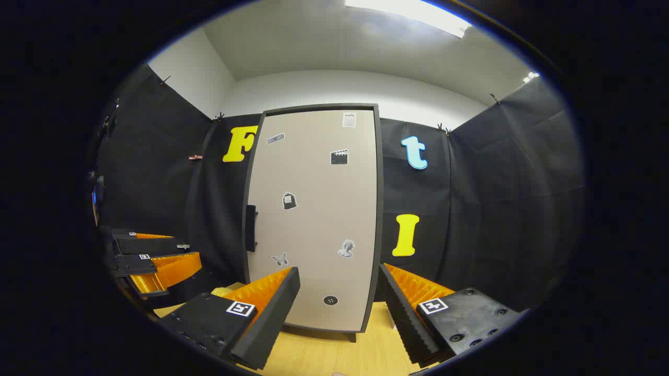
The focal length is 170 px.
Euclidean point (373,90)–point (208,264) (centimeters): 221.7
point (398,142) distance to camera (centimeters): 103.9
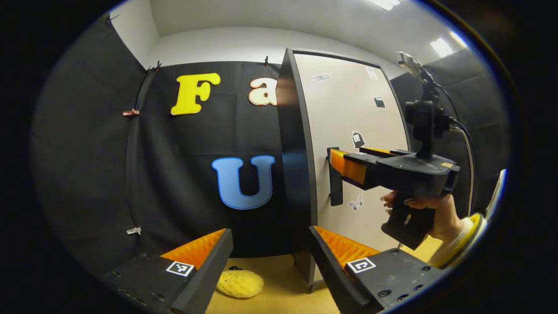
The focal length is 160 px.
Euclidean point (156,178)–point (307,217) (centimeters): 72.6
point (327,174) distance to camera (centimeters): 35.6
